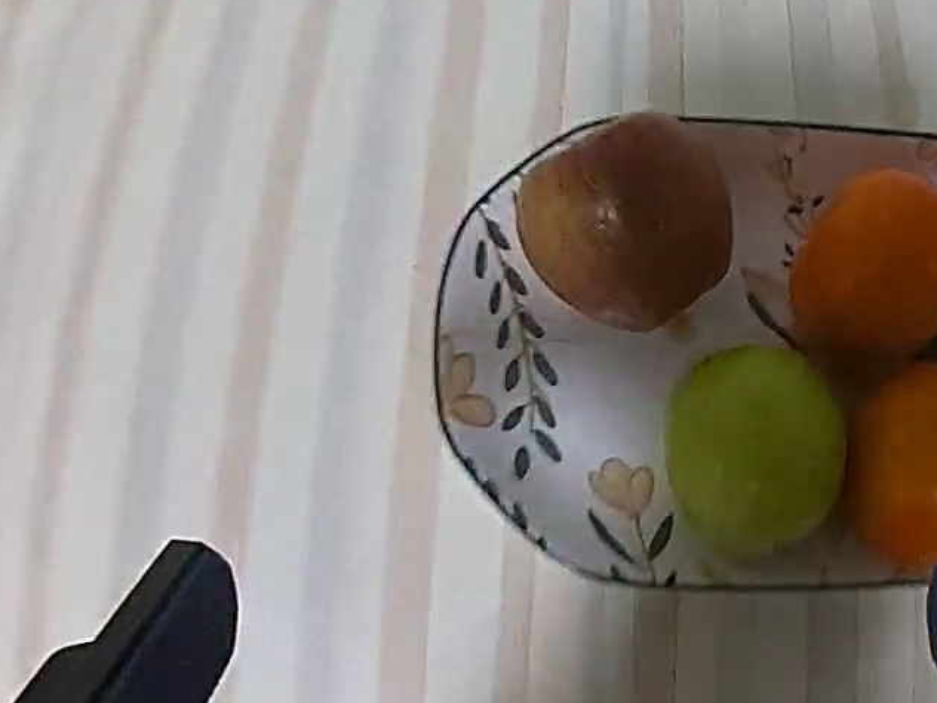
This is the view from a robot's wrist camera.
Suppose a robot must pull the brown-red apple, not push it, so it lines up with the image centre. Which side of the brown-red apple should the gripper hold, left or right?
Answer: left
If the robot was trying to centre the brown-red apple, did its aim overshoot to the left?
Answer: yes
